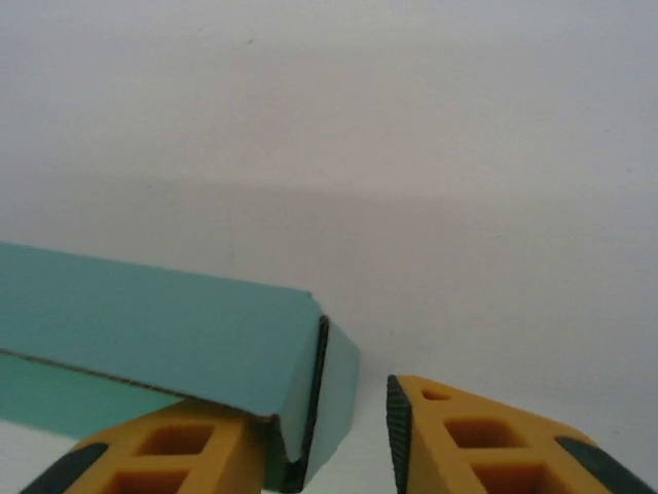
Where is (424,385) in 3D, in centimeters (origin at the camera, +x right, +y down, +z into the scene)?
(2.0, 3.0, 8.6)

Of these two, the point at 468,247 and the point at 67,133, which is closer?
the point at 468,247

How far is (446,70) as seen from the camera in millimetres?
241

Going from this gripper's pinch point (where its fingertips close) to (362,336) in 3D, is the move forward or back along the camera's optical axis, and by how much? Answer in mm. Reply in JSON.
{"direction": "forward", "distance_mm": 103}

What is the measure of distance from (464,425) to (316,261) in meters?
0.145

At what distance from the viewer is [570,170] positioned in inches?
8.34

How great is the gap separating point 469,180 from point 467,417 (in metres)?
0.167

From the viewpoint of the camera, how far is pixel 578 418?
0.175 meters

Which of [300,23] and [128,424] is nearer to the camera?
[128,424]

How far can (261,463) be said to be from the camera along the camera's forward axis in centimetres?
8.5

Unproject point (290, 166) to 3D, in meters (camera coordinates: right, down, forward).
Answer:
(-0.023, -0.046, 0.232)

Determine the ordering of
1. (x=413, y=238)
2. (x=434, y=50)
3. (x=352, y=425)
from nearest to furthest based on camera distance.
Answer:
1. (x=352, y=425)
2. (x=413, y=238)
3. (x=434, y=50)

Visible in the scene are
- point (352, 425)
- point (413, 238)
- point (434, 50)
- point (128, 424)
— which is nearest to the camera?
point (128, 424)

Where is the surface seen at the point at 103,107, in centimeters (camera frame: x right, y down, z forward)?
(-15.0, -9.2, 26.3)

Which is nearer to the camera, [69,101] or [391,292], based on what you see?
[391,292]

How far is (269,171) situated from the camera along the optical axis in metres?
0.233

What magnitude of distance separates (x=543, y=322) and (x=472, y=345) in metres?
0.035

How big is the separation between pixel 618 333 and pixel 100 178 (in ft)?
0.961

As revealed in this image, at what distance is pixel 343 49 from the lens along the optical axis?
0.838 ft

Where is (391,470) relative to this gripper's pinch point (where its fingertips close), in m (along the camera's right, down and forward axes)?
(0.026, 0.064, 0.083)

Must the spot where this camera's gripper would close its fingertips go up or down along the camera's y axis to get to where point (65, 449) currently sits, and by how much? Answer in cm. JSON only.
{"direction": "down", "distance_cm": 6.4}

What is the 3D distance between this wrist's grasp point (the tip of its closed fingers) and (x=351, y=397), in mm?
87

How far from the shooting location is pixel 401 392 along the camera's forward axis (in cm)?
8.4

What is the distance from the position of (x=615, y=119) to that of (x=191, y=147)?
0.797ft

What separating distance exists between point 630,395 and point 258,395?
0.182 meters

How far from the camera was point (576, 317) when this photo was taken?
0.188m

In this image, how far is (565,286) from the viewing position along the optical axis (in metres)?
0.193
